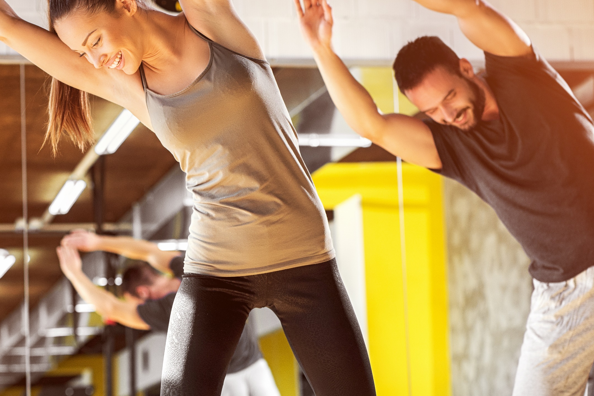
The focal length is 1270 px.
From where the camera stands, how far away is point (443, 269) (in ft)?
19.0

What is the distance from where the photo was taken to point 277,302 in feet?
8.08

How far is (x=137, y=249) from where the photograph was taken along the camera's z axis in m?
5.00

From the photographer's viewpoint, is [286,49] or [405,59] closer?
[405,59]

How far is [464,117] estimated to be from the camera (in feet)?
11.2

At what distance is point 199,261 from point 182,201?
2641mm

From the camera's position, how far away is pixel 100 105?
5028 mm

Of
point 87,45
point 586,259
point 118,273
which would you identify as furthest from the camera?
point 118,273

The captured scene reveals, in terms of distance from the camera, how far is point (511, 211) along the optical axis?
340cm

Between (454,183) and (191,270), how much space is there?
134 inches

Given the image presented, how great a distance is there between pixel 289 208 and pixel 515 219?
113 centimetres

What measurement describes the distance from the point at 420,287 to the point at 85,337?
1.52 m

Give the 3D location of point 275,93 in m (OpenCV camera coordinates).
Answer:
(-0.04, -0.21, 2.52)

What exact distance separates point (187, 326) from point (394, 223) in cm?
303

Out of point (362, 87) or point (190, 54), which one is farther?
point (362, 87)

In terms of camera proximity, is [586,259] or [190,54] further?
[586,259]

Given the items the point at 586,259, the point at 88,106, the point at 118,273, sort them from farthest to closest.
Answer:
1. the point at 118,273
2. the point at 586,259
3. the point at 88,106

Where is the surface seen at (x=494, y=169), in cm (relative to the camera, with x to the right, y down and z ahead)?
(51, -7, 338)

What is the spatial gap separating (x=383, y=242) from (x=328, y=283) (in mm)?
2914

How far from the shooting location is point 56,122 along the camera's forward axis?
2562 millimetres

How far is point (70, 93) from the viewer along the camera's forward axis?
2.58 m

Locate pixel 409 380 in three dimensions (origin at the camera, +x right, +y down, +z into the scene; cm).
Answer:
(46, 75, 526)

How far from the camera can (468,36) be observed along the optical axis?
11.0 ft
